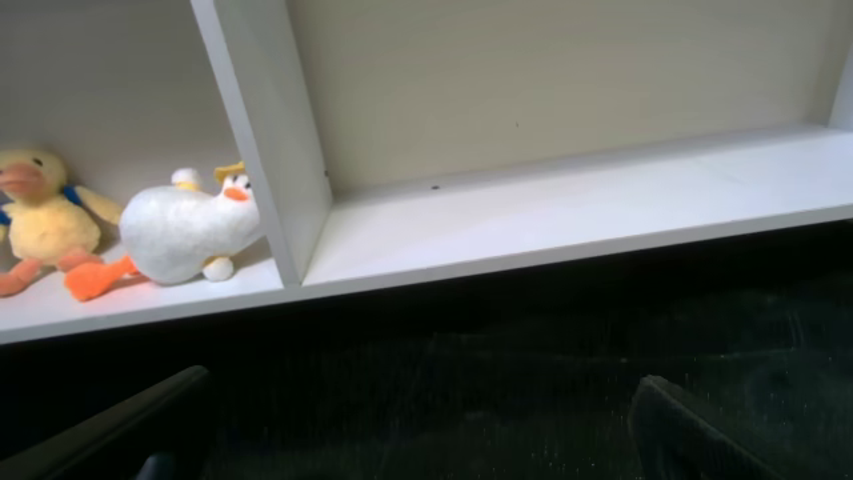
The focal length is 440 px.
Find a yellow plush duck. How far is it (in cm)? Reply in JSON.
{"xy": [40, 206], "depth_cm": 39.2}
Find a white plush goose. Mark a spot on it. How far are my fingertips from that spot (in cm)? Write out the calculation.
Where the fingertips would meet: at (425, 378), depth: about 9.9 cm
White plush goose: at (188, 232), depth: about 33.5 cm
Ahead = object depth - fingertip depth = 33.5 - 9.9 = 23.6 cm
Right of the fingertips: about -18.2 cm
Down from the fingertips: about -3.9 cm
Straight-line distance = sqrt(ahead^2 + right^2 + down^2) = sqrt(23.6^2 + (-18.2)^2 + (-3.9)^2) = 30.1 cm
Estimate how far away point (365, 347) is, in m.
0.382
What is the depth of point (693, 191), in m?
0.365
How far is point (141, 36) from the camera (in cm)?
39.7
